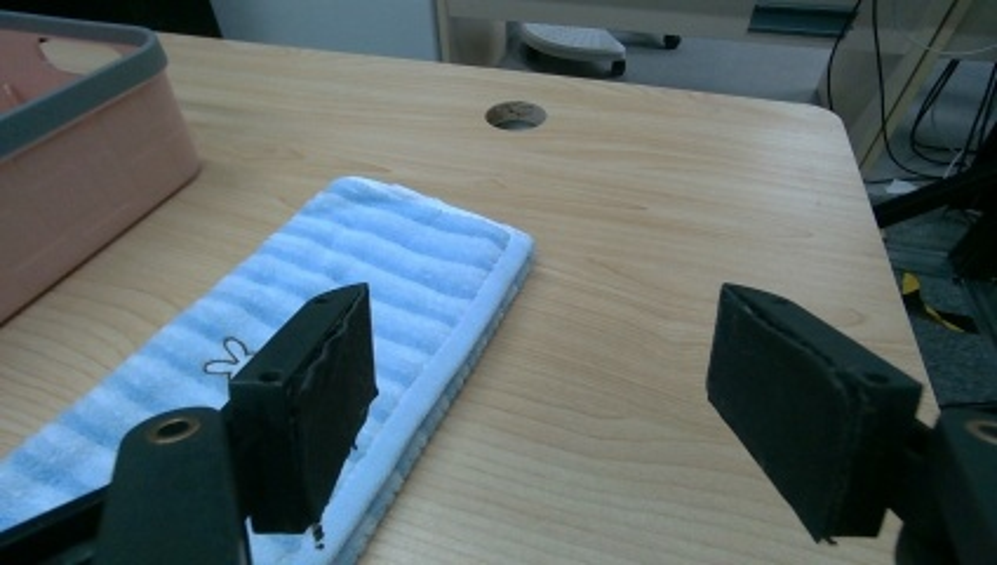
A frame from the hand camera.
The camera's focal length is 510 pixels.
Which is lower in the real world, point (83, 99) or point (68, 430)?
point (68, 430)
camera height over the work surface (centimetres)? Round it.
19
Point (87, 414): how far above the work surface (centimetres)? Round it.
2
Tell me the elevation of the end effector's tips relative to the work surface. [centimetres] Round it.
11
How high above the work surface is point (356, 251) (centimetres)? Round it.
2
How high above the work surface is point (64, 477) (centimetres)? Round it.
2
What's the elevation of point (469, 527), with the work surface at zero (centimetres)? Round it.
0
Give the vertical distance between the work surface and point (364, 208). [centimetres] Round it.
2
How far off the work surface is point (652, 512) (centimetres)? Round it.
0
